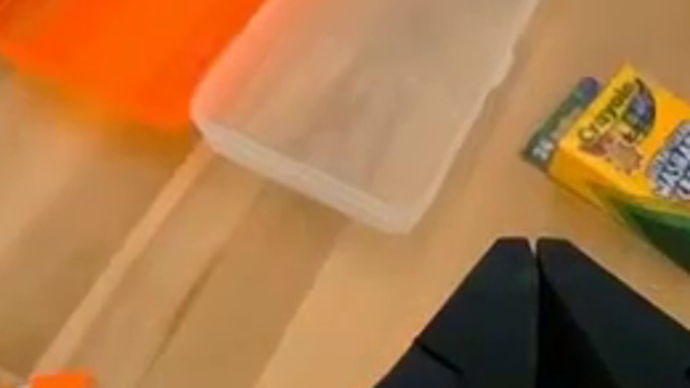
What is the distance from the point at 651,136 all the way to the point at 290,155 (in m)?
0.193

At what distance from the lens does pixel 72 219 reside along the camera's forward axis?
17.90 inches

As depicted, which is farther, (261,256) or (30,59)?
(30,59)

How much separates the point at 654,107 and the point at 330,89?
180 mm

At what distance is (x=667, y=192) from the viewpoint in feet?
1.397

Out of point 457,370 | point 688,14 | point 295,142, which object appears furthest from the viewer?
point 688,14

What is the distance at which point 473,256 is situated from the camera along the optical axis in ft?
1.450

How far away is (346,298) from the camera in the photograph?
1.419ft

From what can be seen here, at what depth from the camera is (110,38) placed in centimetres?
50.6

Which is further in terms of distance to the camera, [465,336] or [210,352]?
[210,352]

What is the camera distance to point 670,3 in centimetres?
52.5

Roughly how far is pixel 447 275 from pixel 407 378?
0.371 meters

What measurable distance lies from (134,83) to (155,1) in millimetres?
61

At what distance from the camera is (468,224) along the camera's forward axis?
1.480 ft

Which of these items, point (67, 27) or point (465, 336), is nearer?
point (465, 336)

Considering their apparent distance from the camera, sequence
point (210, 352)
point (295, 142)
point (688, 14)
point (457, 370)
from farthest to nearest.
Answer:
point (688, 14) → point (295, 142) → point (210, 352) → point (457, 370)

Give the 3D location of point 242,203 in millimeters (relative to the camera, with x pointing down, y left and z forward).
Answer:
(4, 52, 459)

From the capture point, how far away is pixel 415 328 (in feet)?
1.392

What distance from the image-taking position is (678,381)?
67 millimetres

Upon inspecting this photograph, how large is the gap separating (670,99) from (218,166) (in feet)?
0.810

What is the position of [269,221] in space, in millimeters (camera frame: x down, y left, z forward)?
(14, 38, 454)

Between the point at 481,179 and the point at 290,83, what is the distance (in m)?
0.121

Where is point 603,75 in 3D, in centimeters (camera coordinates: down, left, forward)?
(-7.0, -15.5, 49.7)
